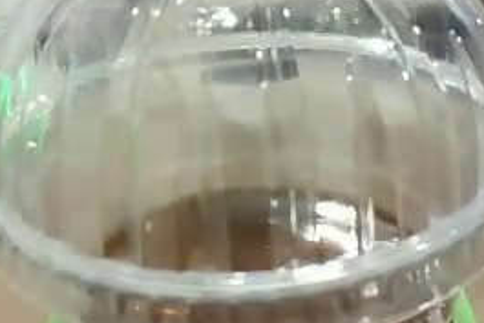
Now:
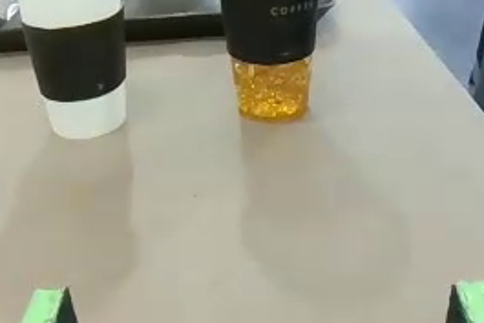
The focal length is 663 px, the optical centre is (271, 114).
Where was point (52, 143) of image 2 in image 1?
hidden
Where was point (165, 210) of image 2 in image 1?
out of view
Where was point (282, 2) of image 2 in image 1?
out of view
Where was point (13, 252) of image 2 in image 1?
hidden
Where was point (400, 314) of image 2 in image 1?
out of view
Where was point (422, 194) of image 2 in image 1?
out of view
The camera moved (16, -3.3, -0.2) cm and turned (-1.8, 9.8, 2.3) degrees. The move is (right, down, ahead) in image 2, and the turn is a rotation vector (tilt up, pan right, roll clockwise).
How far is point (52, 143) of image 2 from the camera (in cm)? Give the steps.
In image 1: hidden, so can't triangulate
Estimated depth ≈ 48.3 cm
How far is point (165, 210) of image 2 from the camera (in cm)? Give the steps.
In image 1: out of view, so can't triangulate
Estimated depth ≈ 40.4 cm
